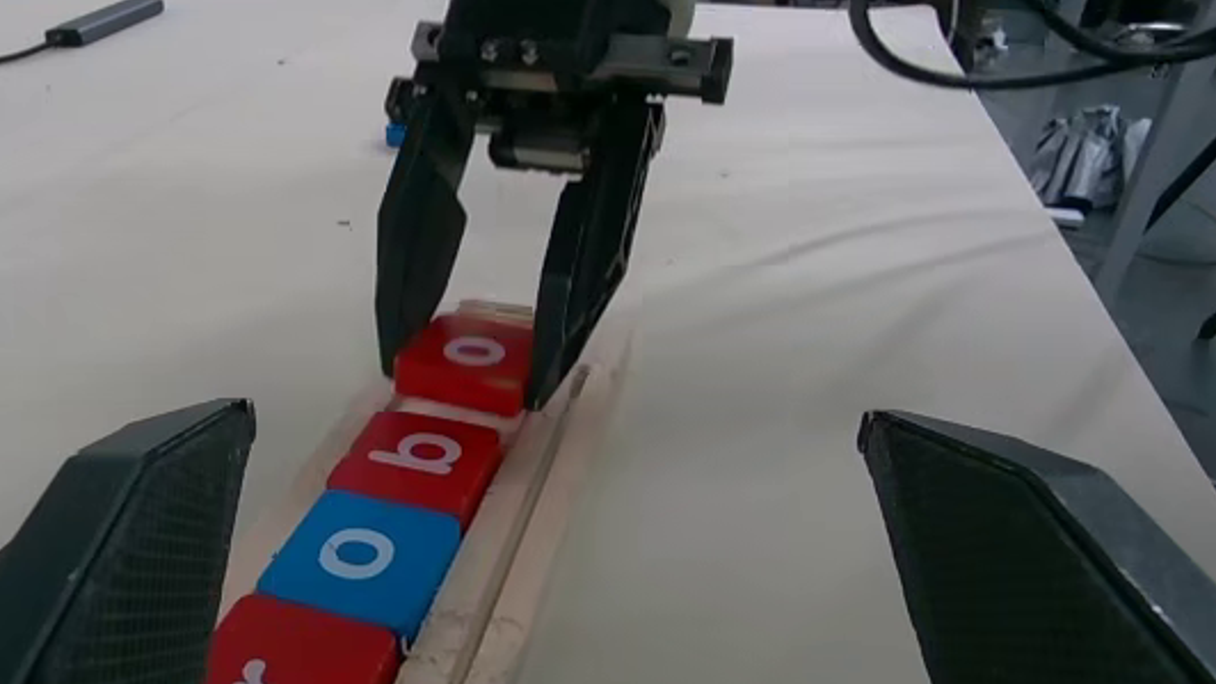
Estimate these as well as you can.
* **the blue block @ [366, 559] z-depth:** 18.3 centimeters
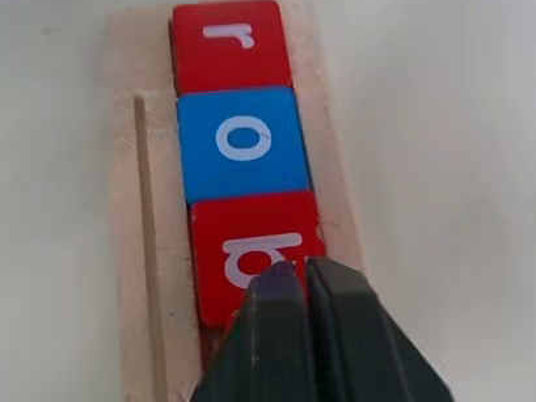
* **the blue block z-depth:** 12.8 centimeters
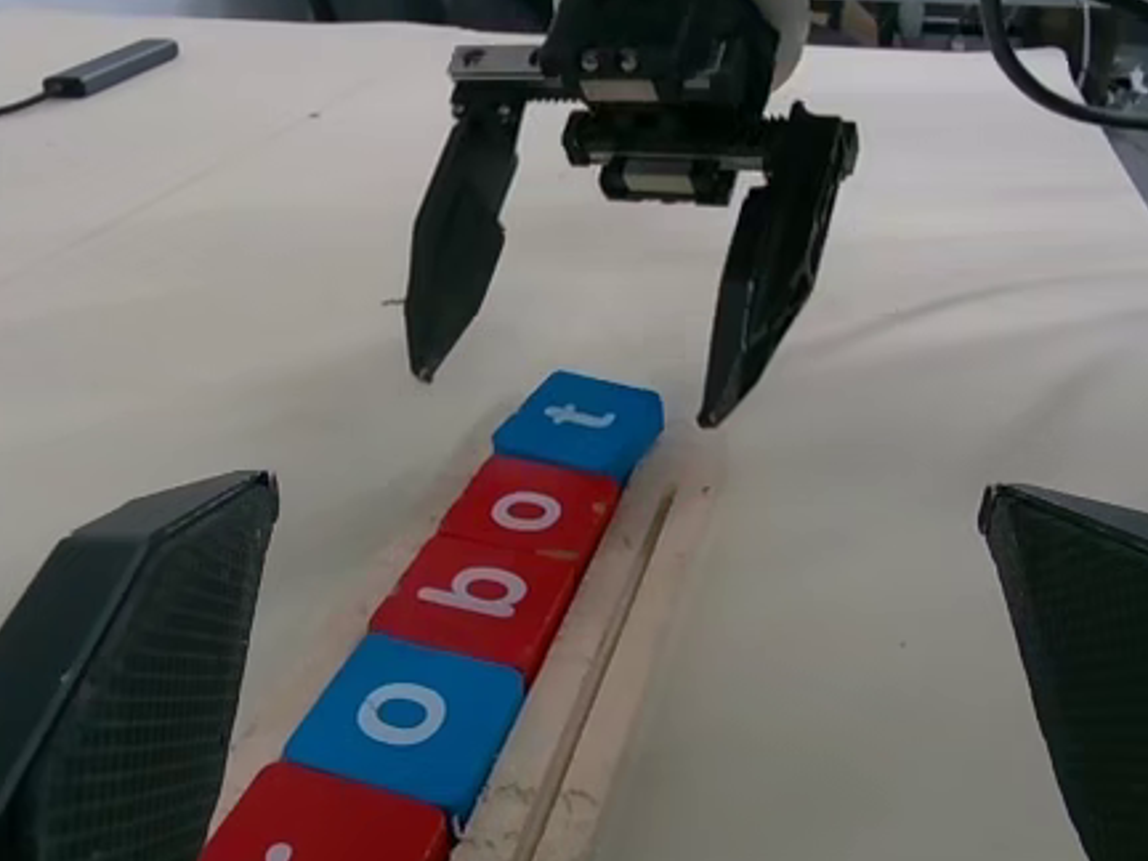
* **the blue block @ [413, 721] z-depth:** 17.9 centimeters
